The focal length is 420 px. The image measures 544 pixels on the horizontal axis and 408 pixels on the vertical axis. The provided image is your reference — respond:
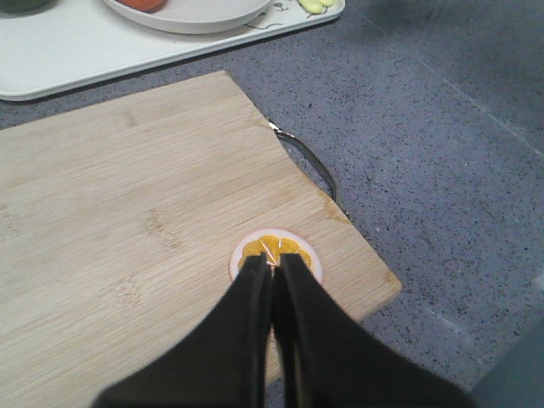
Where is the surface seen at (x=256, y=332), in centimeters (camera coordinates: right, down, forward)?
(-0.3, 2.9, 8.3)

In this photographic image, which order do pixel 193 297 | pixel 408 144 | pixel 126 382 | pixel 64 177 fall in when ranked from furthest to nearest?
1. pixel 408 144
2. pixel 64 177
3. pixel 193 297
4. pixel 126 382

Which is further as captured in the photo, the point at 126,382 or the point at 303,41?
the point at 303,41

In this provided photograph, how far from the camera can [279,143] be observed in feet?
1.083

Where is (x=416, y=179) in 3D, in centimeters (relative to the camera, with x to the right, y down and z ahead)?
(12.0, -0.4, 34.8)

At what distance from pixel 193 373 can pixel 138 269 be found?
0.661 ft

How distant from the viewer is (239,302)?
0.302 ft

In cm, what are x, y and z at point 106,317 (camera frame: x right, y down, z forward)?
(-9.2, 7.3, 23.3)

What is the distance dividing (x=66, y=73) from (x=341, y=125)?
0.798ft

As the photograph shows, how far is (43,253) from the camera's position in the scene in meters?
0.250

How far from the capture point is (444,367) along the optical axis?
25.8 centimetres

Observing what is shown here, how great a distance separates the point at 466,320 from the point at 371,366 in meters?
0.248

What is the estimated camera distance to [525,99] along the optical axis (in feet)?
1.432

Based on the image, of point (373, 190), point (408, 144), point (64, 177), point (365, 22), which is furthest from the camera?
point (365, 22)

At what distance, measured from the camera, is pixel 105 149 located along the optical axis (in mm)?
303

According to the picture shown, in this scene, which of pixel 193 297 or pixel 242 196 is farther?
pixel 242 196

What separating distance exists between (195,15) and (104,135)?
7.77 inches

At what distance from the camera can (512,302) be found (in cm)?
29.1

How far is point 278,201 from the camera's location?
11.66 inches

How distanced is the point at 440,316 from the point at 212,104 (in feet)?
0.764

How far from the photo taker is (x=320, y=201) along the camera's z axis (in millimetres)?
300

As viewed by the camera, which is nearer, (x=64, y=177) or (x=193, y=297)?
(x=193, y=297)

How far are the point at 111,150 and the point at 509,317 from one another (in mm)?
300
